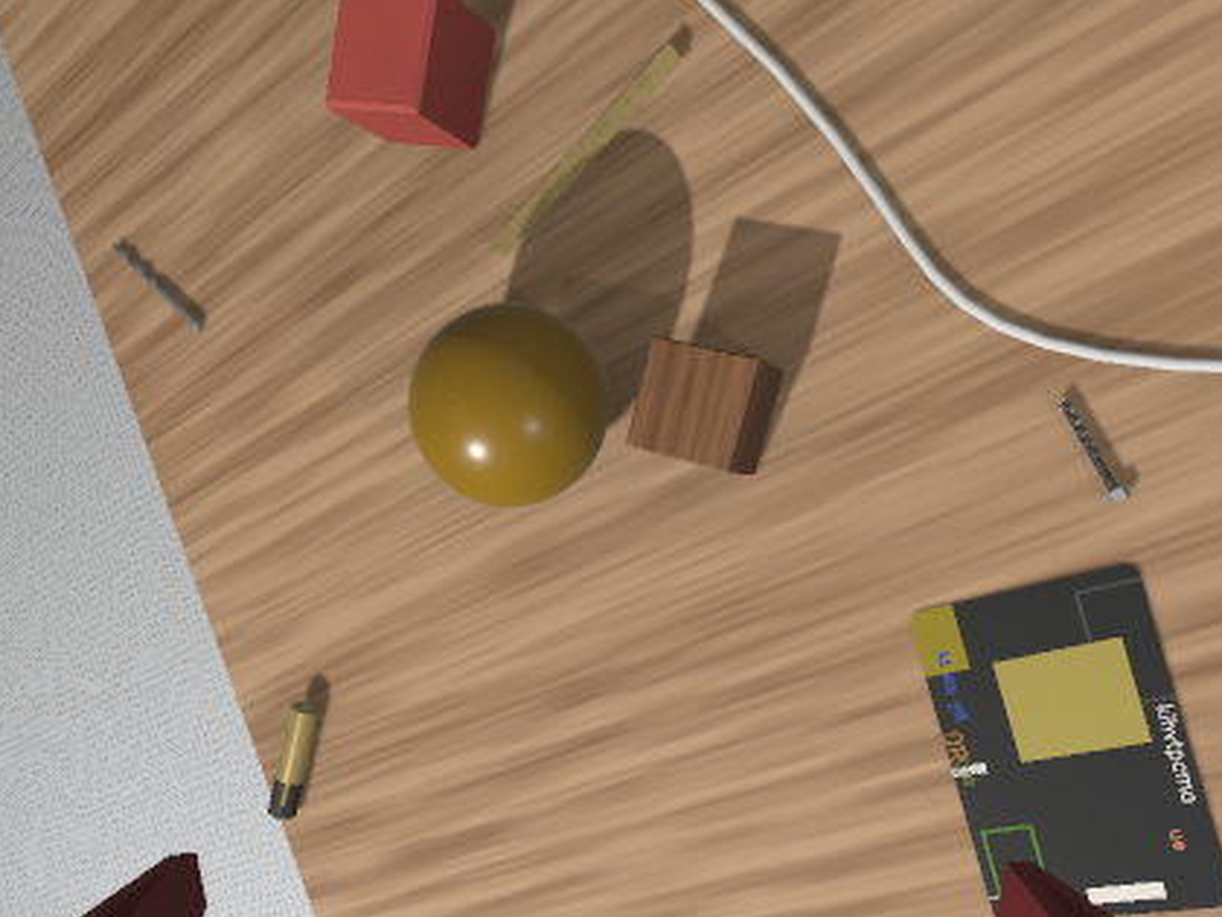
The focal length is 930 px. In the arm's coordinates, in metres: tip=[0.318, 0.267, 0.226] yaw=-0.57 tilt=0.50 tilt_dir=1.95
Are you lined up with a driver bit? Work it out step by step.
Driver bit: pixel (589, 149)
Spot straight below the gripper: (825, 668)
Error right in the picture ≈ -0.070 m
Error up in the picture ≈ 0.148 m
Picture right, in the arm's axes = (cos(yaw), sin(yaw)) = (cos(-0.57), sin(-0.57)) = (0.842, -0.540)
Picture up, in the arm's axes = (-sin(yaw), cos(yaw)) = (0.540, 0.842)
Move = error right × picture right + error up × picture up = -0.070 × (0.842, -0.540) + 0.148 × (0.540, 0.842) = (0.021, 0.162) m
Target = tip + move = (0.318, 0.267) + (0.021, 0.162) = (0.339, 0.429) m
Length of the move = √(0.021² + 0.162²) = 0.163 m
Lined up (within 0.02 m)? 0.163 ≥ 0.02, so no
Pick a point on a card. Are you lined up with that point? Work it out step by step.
Card: pixel (1072, 743)
Spot straight below the gripper: (825, 668)
Error right in the picture ≈ 0.061 m
Error up in the picture ≈ -0.014 m
Picture right, in the arm's axes = (cos(yaw), sin(yaw)) = (cos(-0.57), sin(-0.57)) = (0.842, -0.540)
Picture up, in the arm's axes = (-sin(yaw), cos(yaw)) = (0.540, 0.842)
Move = error right × picture right + error up × picture up = 0.061 × (0.842, -0.540) + (-0.014) × (0.540, 0.842) = (0.044, -0.045) m
Target = tip + move = (0.318, 0.267) + (0.044, -0.045) = (0.362, 0.222) m
Length of the move = √(0.044² + (-0.045)²) = 0.063 m
Lined up (within 0.02 m)? 0.063 ≥ 0.02, so no
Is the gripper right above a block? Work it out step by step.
Block: pixel (705, 406)
Spot straight below the gripper: (825, 668)
Error right in the picture ≈ -0.026 m
Error up in the picture ≈ 0.071 m
Picture right, in the arm's axes = (cos(yaw), sin(yaw)) = (cos(-0.57), sin(-0.57)) = (0.842, -0.540)
Picture up, in the arm's axes = (-sin(yaw), cos(yaw)) = (0.540, 0.842)
Move = error right × picture right + error up × picture up = -0.026 × (0.842, -0.540) + 0.071 × (0.540, 0.842) = (0.016, 0.074) m
Target = tip + move = (0.318, 0.267) + (0.016, 0.074) = (0.334, 0.341) m
Length of the move = √(0.016² + 0.074²) = 0.076 m
Lined up (within 0.02 m)? 0.076 ≥ 0.02, so no
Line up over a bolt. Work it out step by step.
Bolt: pixel (1092, 452)
Spot straight below the gripper: (825, 668)
Error right in the picture ≈ 0.062 m
Error up in the picture ≈ 0.059 m
Picture right, in the arm's axes = (cos(yaw), sin(yaw)) = (cos(-0.57), sin(-0.57)) = (0.842, -0.540)
Picture up, in the arm's axes = (-sin(yaw), cos(yaw)) = (0.540, 0.842)
Move = error right × picture right + error up × picture up = 0.062 × (0.842, -0.540) + 0.059 × (0.540, 0.842) = (0.084, 0.016) m
Target = tip + move = (0.318, 0.267) + (0.084, 0.016) = (0.402, 0.283) m
Length of the move = √(0.084² + 0.016²) = 0.086 m
Lined up already (within 0.02 m)? 0.086 ≥ 0.02, so no
